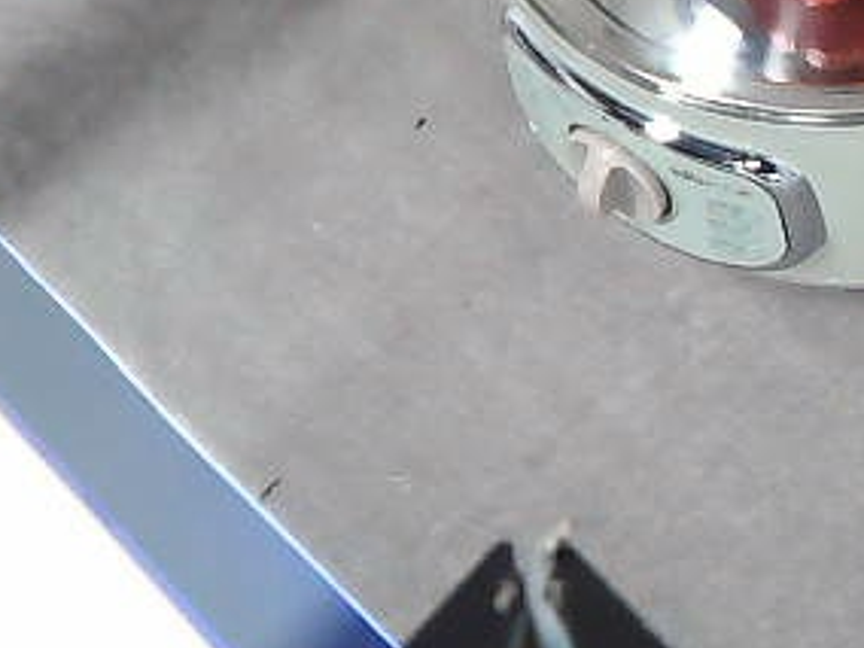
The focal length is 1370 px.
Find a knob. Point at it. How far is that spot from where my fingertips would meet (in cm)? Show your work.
Where the fingertips would meet: pixel (530, 576), depth ≈ 13.4 cm
Knob: pixel (613, 181), depth ≈ 42.0 cm
Ahead = object depth - fingertip depth = 42.0 - 13.4 = 28.6 cm
Right of the fingertips ≈ 2.5 cm
Down from the fingertips ≈ -6.6 cm
Distance = sqrt(ahead^2 + right^2 + down^2) = sqrt(28.6^2 + 2.5^2 + (-6.6)^2) = 29.5 cm
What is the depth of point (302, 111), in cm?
57.1
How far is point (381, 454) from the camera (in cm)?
50.7
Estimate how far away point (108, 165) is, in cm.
58.4
